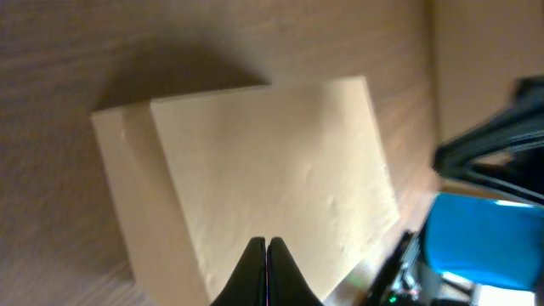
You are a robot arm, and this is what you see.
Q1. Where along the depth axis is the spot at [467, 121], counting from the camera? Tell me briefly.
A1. The spot at [467, 121] sits about 31.7 inches away.

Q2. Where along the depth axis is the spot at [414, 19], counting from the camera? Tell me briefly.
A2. The spot at [414, 19] sits about 25.1 inches away.

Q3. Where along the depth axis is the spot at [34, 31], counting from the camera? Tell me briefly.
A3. The spot at [34, 31] sits about 6.3 inches away.

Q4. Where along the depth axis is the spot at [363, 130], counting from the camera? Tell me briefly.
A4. The spot at [363, 130] sits about 9.2 inches away.

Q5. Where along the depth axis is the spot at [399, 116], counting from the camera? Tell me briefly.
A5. The spot at [399, 116] sits about 23.1 inches away.

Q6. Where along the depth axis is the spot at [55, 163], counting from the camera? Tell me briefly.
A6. The spot at [55, 163] sits about 6.7 inches away.

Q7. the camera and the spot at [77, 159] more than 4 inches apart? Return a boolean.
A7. true

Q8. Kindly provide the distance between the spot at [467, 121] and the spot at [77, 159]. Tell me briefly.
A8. Roughly 37.3 inches.

